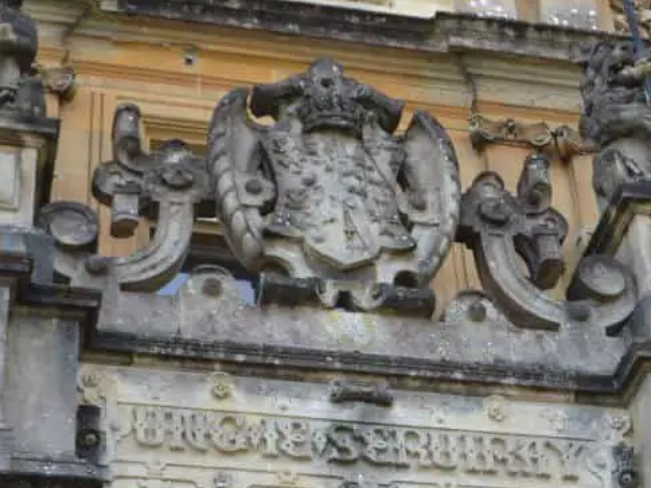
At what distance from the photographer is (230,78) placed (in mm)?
12602

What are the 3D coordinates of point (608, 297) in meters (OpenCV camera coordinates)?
(1.40, 0.27, 9.15)

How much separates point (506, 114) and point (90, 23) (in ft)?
9.43

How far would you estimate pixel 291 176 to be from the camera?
9.23 metres

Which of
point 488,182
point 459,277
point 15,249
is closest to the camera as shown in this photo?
point 15,249

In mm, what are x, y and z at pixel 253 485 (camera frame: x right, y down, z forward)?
(-313, 1053, 8026)

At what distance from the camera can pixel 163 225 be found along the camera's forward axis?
352 inches

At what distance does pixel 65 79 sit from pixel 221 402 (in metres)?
4.36

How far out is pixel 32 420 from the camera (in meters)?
7.78

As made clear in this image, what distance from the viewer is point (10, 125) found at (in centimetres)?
868

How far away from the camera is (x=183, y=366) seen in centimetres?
829

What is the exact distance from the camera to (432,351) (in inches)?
343

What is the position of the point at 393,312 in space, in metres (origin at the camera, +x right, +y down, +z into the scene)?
(0.32, 0.33, 8.82)

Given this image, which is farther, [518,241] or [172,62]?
[172,62]

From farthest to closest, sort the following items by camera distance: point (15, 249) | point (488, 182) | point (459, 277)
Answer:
point (459, 277), point (488, 182), point (15, 249)

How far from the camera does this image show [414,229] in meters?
9.27

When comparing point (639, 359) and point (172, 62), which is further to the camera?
point (172, 62)

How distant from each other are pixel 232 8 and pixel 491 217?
3.85 metres

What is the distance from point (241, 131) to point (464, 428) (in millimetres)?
1995

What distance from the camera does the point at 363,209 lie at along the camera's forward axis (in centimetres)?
918

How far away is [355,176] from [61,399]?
218cm

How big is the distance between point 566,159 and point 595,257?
3.22 metres

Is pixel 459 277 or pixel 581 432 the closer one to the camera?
pixel 581 432
